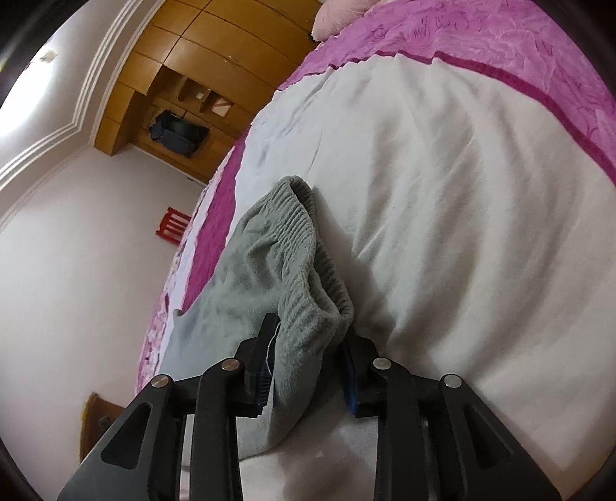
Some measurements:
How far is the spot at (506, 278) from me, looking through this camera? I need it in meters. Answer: 0.052 meters
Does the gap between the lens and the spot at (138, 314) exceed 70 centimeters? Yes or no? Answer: yes
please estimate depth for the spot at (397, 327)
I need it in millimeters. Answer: 76 millimeters
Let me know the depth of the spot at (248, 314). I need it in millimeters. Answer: 147 millimeters
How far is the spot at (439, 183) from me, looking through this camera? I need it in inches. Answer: 3.2 inches
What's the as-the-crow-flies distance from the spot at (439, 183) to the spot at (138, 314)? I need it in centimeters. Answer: 221.9 centimeters
